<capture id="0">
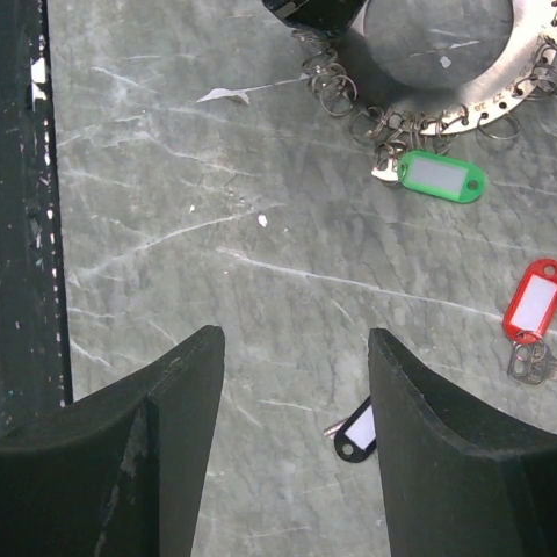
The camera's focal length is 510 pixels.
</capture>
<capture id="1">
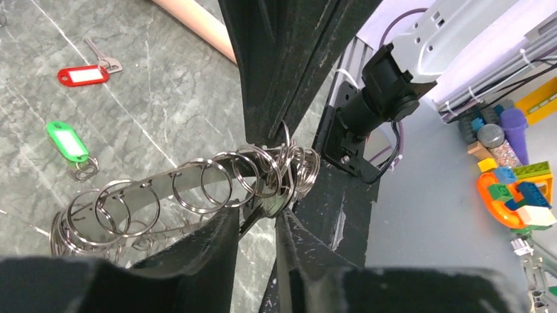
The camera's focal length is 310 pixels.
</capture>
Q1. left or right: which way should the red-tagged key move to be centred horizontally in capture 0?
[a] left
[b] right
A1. [a]

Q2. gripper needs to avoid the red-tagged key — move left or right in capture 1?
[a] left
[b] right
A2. [b]

